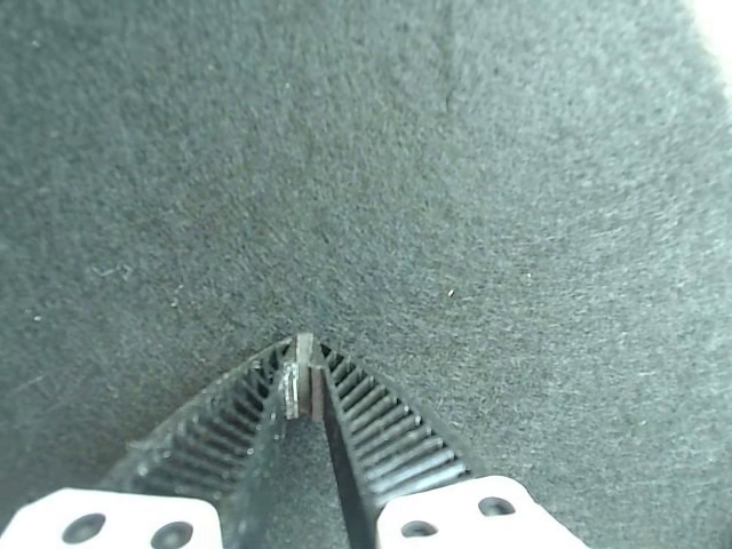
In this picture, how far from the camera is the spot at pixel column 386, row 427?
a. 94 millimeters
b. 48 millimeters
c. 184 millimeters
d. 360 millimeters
a

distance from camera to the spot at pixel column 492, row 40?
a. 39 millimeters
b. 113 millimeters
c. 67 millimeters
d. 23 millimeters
b

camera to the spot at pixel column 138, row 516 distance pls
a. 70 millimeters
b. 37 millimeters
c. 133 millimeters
a

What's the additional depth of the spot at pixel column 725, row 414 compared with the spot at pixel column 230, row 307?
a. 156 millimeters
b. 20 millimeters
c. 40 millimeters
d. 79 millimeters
b

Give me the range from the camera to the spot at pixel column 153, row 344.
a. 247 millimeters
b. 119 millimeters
b

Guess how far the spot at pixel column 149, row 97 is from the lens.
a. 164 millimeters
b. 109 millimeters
b

